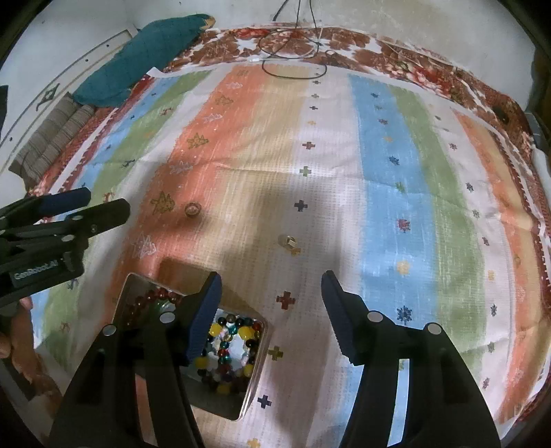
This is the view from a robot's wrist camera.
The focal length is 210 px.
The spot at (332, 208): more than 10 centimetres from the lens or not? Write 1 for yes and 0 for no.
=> 1
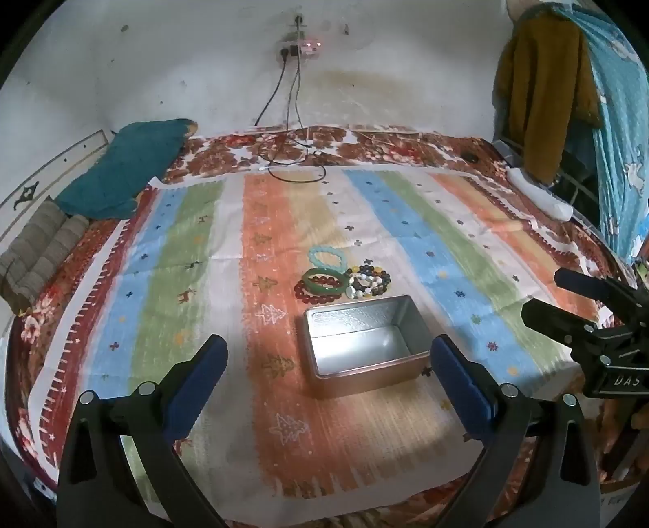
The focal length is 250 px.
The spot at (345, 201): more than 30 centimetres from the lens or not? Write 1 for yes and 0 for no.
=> 1
